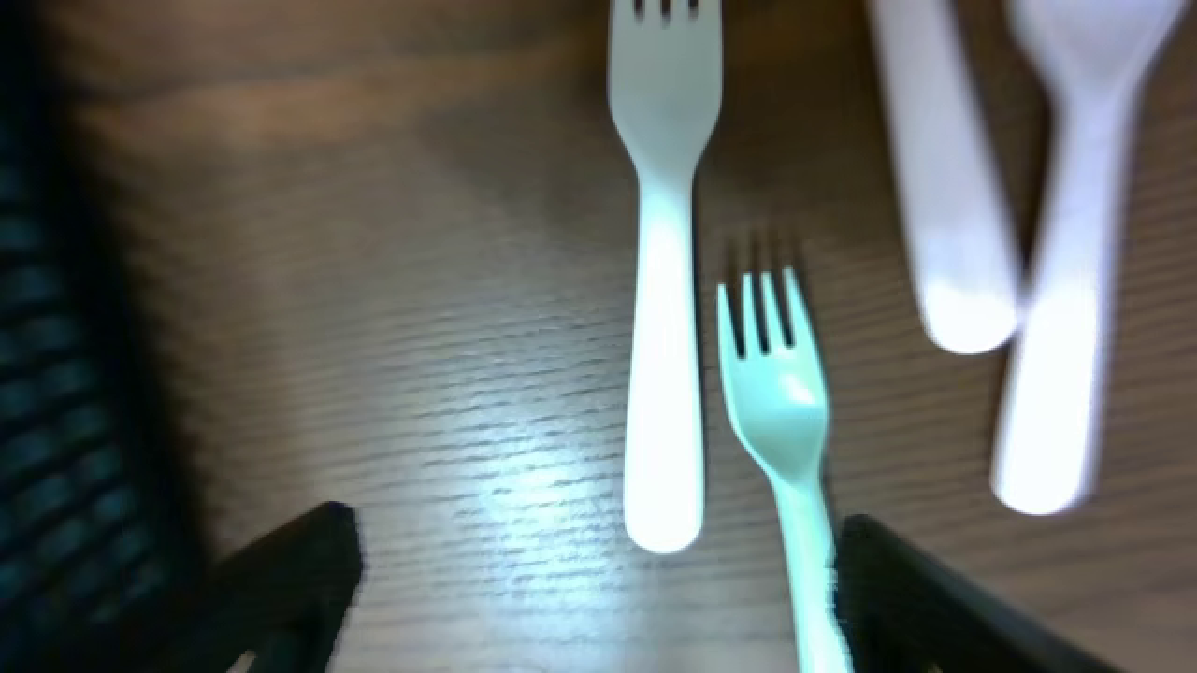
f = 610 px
[request] Sweeping across the image from its left edge, which of the white utensil at <962, 249> or the smooth white handle at <663, 451> would the gripper draw level with first?
[reply] the smooth white handle
[request] From the camera's view, can you rule out the fork at <666, 34> being to the right of the white utensil at <962, 249>?
[reply] yes
